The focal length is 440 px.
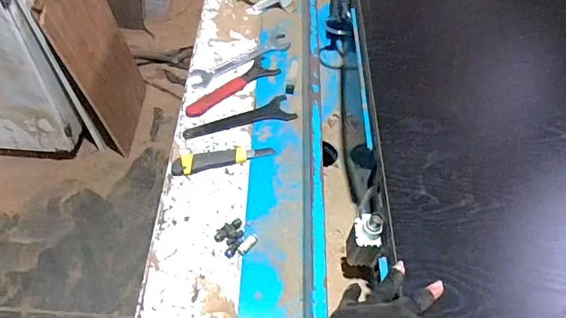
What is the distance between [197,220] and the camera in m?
0.797

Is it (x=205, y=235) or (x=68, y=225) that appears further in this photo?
(x=68, y=225)

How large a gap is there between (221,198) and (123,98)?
1.050 m

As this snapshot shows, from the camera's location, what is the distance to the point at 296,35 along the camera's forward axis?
1.097 meters

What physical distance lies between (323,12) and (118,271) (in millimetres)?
1042

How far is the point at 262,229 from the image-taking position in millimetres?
784

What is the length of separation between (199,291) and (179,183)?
0.698ft

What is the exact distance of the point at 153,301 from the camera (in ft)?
2.311

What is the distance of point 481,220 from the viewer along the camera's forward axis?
0.637 metres

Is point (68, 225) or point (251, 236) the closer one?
point (251, 236)

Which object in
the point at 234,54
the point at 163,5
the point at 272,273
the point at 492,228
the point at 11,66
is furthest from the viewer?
the point at 163,5

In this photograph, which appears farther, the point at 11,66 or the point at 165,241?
the point at 11,66

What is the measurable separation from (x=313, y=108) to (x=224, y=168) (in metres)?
0.211

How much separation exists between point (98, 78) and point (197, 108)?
29.02 inches

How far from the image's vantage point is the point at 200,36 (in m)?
1.080

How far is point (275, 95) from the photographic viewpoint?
979mm

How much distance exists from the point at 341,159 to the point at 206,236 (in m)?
0.450

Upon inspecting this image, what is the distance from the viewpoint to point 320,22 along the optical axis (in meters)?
1.203

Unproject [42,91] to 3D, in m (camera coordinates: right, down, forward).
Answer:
(-0.756, -0.214, 1.384)

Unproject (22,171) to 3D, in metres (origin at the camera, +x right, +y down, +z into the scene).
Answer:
(-0.980, 0.047, 1.651)

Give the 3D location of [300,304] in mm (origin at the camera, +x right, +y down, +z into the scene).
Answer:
(28, 236, 715)

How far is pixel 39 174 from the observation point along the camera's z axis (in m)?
1.644

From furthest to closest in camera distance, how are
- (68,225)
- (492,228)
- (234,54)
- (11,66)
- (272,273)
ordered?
(68,225), (11,66), (234,54), (272,273), (492,228)
